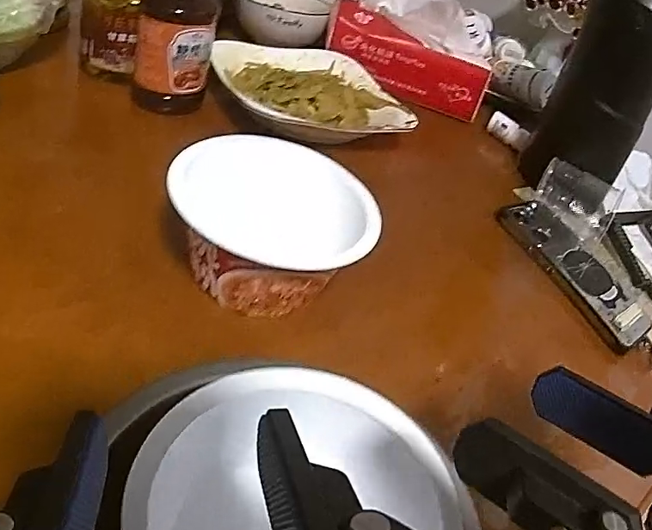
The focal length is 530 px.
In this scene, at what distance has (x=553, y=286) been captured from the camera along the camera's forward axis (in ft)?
1.282

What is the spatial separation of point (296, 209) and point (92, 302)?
0.419 feet

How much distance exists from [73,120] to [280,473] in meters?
0.353

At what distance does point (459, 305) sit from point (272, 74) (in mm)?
269

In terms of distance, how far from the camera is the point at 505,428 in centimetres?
12.5

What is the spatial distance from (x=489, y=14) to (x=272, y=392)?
1.004m

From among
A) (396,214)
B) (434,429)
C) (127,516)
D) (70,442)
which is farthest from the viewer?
(396,214)

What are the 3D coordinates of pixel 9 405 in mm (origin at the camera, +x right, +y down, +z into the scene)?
(-130, 60, 186)

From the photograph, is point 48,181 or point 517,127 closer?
point 48,181

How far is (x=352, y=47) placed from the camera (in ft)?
1.717

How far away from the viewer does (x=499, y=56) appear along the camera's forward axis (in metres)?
0.677

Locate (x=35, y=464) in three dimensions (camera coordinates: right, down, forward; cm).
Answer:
(-11.0, 7.9, 17.3)

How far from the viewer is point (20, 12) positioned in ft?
1.147

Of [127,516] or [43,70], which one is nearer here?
[127,516]

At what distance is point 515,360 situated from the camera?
12.34 inches

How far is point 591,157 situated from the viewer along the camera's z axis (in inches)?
18.15

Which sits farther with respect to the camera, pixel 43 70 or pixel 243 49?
pixel 243 49

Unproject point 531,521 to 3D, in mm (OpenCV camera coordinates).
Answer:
(52, 58, 109)

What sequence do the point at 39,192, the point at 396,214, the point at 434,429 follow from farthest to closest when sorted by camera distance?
the point at 396,214 > the point at 39,192 > the point at 434,429

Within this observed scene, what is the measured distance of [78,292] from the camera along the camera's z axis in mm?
243

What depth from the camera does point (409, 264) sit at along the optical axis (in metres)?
0.348

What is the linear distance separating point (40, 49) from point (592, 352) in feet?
1.825

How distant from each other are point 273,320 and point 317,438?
10.7cm
